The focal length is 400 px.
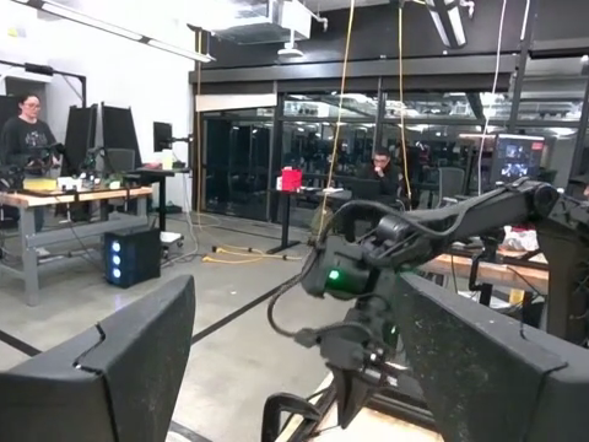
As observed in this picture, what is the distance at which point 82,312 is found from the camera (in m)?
2.991

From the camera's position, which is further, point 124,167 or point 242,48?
point 242,48

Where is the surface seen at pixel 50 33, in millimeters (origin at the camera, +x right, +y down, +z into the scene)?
(-2867, -2206, 4453)

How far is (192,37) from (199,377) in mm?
4686

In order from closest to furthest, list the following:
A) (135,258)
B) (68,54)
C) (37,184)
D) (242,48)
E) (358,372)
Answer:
(358,372) → (37,184) → (135,258) → (68,54) → (242,48)

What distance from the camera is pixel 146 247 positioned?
12.265 feet

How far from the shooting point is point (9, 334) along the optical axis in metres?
2.558

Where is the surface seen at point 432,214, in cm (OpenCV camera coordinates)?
(17.9, -0.9, 53.4)

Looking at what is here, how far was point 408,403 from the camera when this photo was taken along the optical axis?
0.770 m

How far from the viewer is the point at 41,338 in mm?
2550

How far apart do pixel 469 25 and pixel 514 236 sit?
3130 millimetres

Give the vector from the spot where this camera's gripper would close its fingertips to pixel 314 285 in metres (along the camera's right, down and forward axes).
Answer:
(0.022, 0.059, 0.380)

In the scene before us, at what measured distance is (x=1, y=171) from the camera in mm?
2987

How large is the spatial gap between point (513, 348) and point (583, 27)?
477.7 cm

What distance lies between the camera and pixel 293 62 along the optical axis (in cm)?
533.7

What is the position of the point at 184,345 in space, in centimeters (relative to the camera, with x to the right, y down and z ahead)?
(-2.6, 3.0, 9.2)

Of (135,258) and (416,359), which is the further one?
(135,258)

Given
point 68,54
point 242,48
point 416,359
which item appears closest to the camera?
point 416,359

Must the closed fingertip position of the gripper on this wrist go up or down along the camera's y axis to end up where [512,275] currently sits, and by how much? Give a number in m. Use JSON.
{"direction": "down", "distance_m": 0.216}

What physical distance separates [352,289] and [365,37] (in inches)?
200.83

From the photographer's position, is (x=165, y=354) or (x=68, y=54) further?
(x=68, y=54)

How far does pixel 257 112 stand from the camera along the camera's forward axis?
5.684 metres

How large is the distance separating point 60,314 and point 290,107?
3863 millimetres

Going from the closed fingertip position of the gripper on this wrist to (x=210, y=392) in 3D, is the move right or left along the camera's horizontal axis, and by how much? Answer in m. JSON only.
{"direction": "left", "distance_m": 0.478}

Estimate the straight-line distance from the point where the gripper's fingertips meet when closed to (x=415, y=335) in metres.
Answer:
0.031

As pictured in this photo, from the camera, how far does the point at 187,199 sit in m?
5.932

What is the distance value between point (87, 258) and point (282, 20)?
11.452 ft
